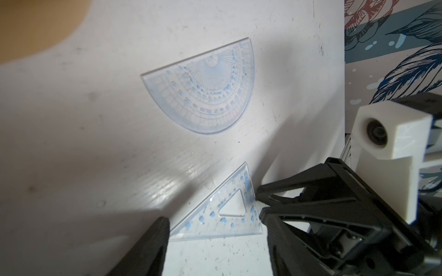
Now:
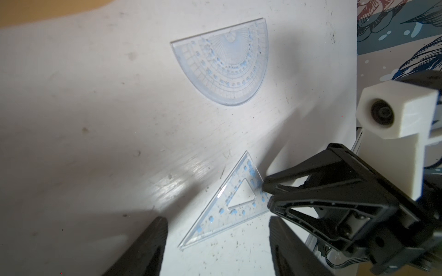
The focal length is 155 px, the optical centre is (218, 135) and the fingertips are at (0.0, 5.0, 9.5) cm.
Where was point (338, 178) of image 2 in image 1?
[332, 194]
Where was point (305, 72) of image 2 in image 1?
[294, 87]
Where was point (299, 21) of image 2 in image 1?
[286, 36]
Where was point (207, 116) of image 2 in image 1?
[187, 148]
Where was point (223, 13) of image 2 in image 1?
[203, 36]
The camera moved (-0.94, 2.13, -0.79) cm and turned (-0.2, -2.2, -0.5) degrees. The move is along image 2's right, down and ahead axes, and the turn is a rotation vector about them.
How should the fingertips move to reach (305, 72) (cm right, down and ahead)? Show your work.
Match in image 1: (294, 87)
Lens distortion: small
Corrected for the turn = (294, 87) rotated by (0.2, 2.2, 0.5) degrees = (302, 86)
Disparity in y = 86 - 72 = 14 px
Pixels from centre = 86 - 135 = -49 px
Depth = (focal length · move down - pixels from centre · move ahead) / disparity = (155 · 2.13 - (-49) · (-0.79)) / 14 = (330.15 - 38.71) / 14 = 291.44 / 14 = 20.8 cm
Right of the camera ≈ 11.7 cm
Down from the camera ≈ -7.9 cm
Offset = (right, down, depth) - fingertips = (11.7, -7.9, 20.8) - (0.0, 5.0, 9.5) = (11.7, -12.9, 11.3) cm
Between the fingers? no
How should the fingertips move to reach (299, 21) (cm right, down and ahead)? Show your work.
Match in image 1: (286, 36)
Lens distortion: small
Corrected for the turn = (286, 36) rotated by (0.2, 2.2, 0.5) degrees = (294, 34)
Disparity in y = 34 - 21 = 13 px
Pixels from centre = 34 - 135 = -101 px
Depth = (focal length · move down - pixels from centre · move ahead) / disparity = (155 · 2.13 - (-101) · (-0.79)) / 13 = (330.15 - 79.79) / 13 = 250.36 / 13 = 19.3 cm
Right of the camera ≈ 10.1 cm
Down from the camera ≈ -13.4 cm
Offset = (right, down, depth) - fingertips = (10.1, -13.4, 19.3) - (0.0, 5.0, 9.5) = (10.1, -18.4, 9.8) cm
Between the fingers? no
